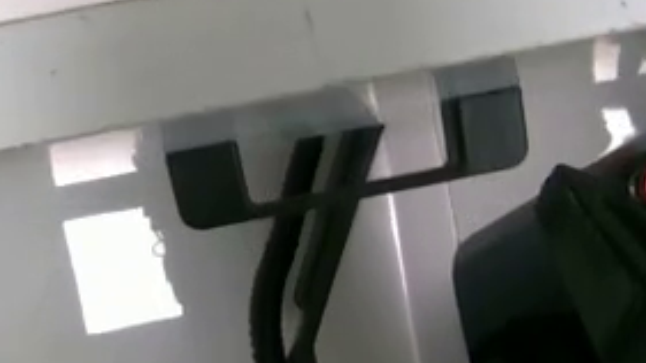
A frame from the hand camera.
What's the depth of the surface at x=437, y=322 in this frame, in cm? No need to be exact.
45
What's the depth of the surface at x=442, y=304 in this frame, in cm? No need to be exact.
45
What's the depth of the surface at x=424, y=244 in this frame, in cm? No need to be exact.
45
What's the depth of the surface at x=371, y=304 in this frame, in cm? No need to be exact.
46
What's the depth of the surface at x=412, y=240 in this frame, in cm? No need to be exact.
45
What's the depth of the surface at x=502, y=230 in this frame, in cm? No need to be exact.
46
